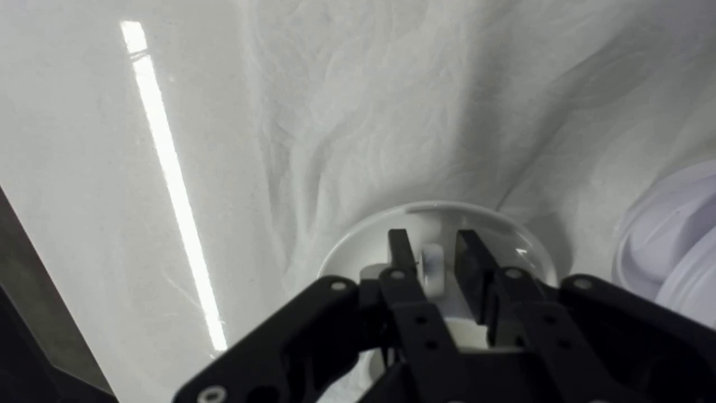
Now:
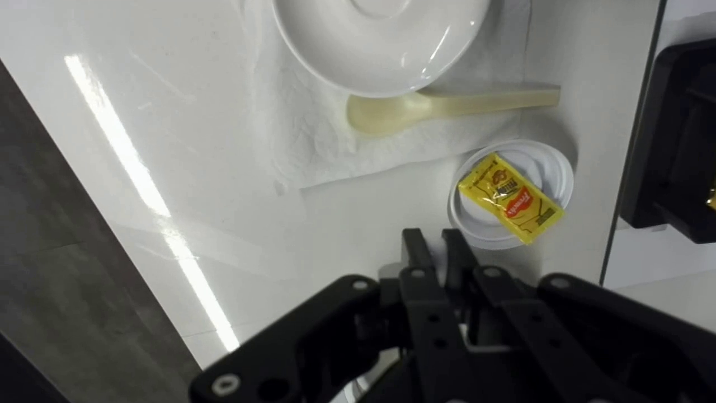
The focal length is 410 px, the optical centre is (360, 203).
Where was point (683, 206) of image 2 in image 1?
out of view
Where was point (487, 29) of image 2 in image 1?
hidden
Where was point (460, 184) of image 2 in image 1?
out of view
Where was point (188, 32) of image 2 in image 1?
[223, 274]
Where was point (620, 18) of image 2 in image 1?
hidden
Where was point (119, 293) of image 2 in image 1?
hidden
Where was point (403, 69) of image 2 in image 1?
hidden
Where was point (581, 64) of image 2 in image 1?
hidden
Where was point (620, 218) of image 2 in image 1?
out of view
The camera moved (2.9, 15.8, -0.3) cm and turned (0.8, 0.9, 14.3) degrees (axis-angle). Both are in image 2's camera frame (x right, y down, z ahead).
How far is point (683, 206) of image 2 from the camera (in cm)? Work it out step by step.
Match in image 1: out of view, so can't triangulate
Estimated depth ~ 30.2 cm
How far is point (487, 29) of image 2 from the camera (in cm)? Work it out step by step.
Match in image 1: hidden, so can't triangulate
Estimated depth ~ 24.7 cm
